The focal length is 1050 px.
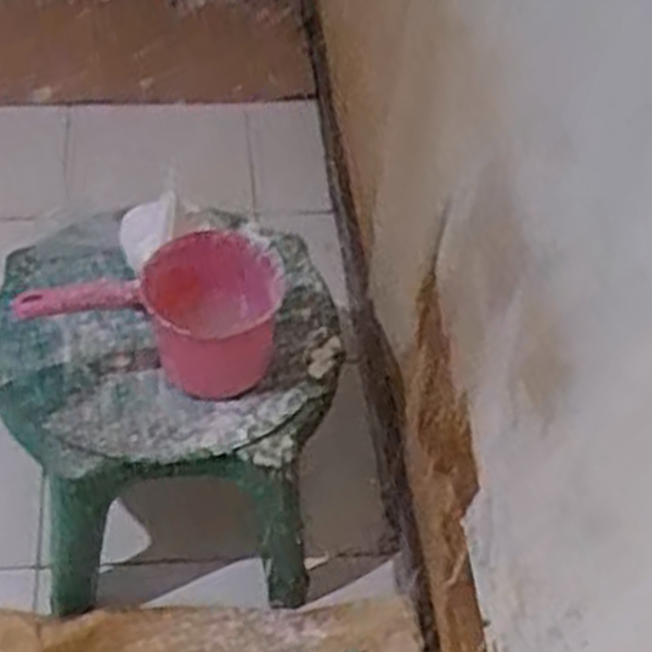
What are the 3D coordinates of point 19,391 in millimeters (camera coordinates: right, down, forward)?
(-303, 65, 1018)

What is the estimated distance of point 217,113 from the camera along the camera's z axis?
160.2 centimetres

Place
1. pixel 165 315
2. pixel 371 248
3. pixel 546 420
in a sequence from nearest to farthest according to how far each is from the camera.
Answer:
pixel 546 420 < pixel 165 315 < pixel 371 248

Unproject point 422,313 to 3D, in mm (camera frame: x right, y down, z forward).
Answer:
(105, -14, 1165)

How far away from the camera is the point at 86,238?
112.3 centimetres

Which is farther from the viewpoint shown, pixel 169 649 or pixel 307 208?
pixel 307 208

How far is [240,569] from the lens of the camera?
118.8 centimetres

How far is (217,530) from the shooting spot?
1.182 meters

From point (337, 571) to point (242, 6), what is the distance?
101.6cm

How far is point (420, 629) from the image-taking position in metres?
1.160

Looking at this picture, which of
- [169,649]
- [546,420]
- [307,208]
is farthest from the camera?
[307,208]

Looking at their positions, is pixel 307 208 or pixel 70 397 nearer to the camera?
pixel 70 397

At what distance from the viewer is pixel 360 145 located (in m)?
1.537

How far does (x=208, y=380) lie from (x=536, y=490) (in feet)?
1.256

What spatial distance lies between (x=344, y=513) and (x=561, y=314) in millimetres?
584

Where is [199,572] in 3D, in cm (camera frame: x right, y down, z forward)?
(-14.6, 28.5, 119.6)

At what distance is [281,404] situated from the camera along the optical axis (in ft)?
3.390

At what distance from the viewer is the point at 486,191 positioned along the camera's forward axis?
0.939 metres

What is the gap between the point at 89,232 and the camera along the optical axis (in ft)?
3.674

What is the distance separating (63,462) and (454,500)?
0.389 m

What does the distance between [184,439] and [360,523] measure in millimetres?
323

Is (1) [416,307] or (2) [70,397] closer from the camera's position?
(2) [70,397]

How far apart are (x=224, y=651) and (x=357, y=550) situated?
21.2 cm
